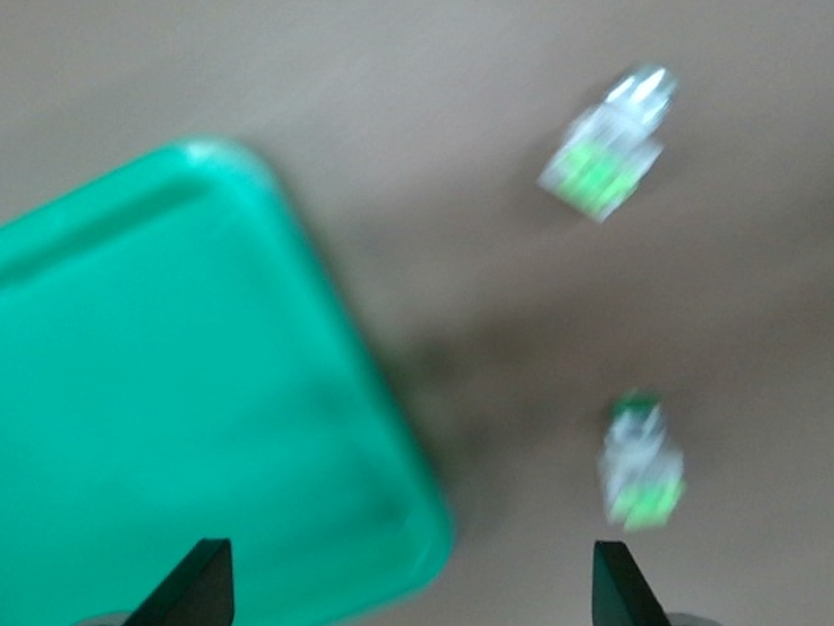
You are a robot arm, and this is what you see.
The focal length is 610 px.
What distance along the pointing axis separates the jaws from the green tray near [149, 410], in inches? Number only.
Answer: 7
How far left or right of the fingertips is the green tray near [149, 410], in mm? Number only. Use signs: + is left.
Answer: +161
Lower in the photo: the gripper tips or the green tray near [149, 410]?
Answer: the gripper tips
